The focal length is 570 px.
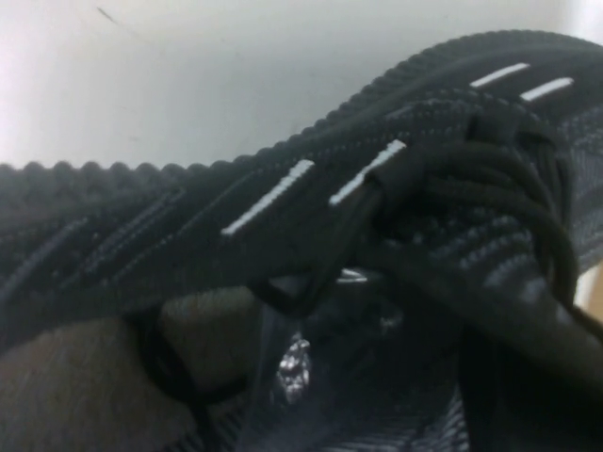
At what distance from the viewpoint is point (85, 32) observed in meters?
0.189

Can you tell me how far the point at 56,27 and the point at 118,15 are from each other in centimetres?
2.0

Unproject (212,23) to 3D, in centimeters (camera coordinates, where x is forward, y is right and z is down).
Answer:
(20.4, -3.1, -7.6)

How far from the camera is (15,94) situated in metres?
0.187

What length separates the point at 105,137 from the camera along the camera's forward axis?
0.200 metres

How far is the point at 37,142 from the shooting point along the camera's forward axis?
192 mm

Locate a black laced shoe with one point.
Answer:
(358, 217)

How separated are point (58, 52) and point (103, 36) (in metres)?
0.015

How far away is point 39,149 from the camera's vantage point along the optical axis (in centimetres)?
19.2

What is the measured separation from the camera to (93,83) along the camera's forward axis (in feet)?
0.639

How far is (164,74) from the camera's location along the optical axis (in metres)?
0.202

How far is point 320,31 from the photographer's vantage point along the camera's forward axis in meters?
0.218

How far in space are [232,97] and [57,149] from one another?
6.4 centimetres

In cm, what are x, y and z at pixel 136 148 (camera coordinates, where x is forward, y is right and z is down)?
(20.4, -5.8, -3.2)
